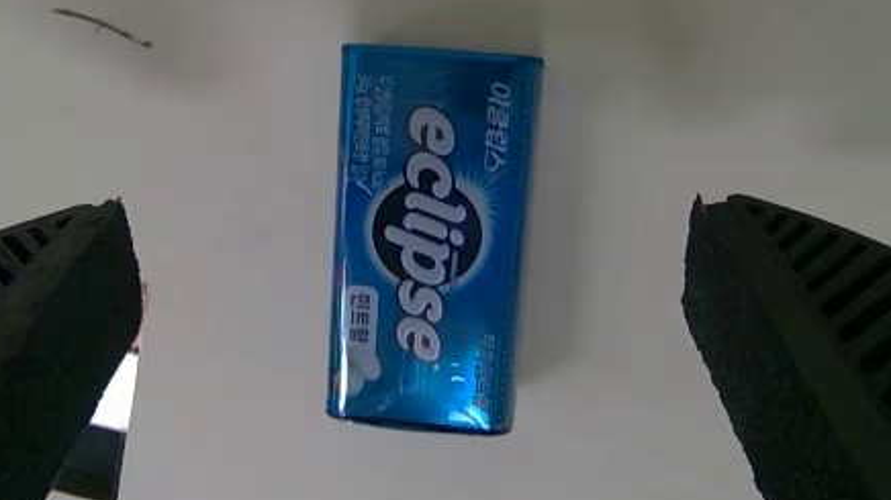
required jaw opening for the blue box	0.037 metres
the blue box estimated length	0.076 metres
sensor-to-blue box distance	0.152 metres
